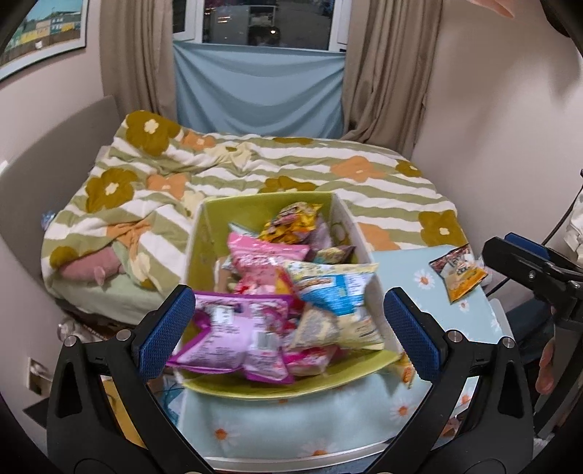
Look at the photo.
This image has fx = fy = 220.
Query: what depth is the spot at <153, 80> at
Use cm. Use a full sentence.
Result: In this image, the depth of the spot at <153, 80> is roughly 98.7 centimeters.
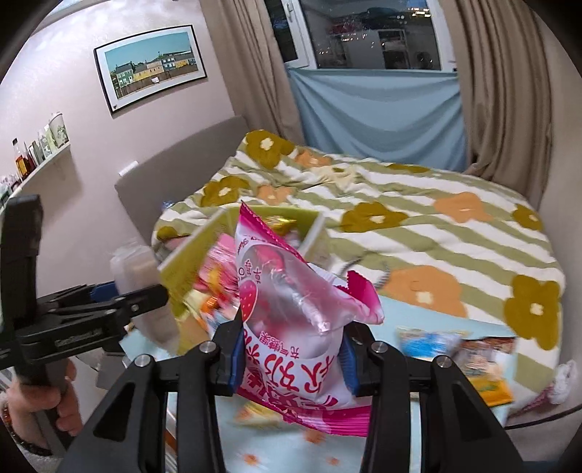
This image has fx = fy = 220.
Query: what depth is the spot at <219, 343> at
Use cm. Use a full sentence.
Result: In this image, the depth of the spot at <219, 343> is roughly 8.2 centimeters.
